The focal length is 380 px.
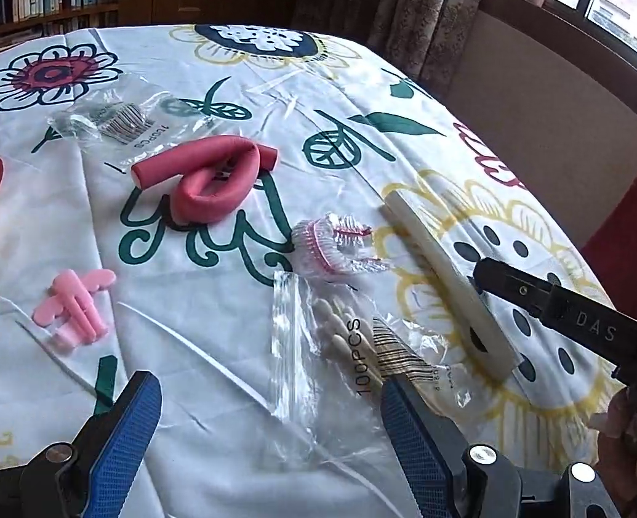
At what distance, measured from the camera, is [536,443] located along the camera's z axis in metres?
0.17

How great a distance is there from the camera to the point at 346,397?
15.7 centimetres

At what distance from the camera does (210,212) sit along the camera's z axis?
0.630 ft

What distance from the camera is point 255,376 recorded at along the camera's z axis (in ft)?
0.49

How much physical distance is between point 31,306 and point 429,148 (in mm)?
327

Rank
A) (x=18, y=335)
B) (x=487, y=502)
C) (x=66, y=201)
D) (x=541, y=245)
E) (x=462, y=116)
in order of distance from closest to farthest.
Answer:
(x=487, y=502)
(x=18, y=335)
(x=66, y=201)
(x=541, y=245)
(x=462, y=116)

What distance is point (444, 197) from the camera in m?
0.28

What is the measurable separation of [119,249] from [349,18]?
1539 millimetres

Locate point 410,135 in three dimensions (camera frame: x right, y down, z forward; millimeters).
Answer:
(87, -114, 332)

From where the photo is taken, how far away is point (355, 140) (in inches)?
11.62

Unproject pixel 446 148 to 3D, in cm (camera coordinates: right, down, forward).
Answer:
(12.6, -10.7, 34.4)

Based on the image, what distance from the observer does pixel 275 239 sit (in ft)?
0.67

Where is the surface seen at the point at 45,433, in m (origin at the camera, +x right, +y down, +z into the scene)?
(-0.103, 0.067, 0.105)

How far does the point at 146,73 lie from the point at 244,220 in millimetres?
210

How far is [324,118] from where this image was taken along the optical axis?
12.06 inches

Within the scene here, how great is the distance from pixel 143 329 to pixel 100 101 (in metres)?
0.18

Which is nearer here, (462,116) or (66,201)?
(66,201)

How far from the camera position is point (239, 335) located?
0.16m

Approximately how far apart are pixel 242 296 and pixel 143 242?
0.06 meters

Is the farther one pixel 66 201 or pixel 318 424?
pixel 66 201

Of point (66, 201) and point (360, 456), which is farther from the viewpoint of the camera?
point (66, 201)

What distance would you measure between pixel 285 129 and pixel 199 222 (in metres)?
0.12

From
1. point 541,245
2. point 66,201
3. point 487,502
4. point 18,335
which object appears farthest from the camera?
point 541,245
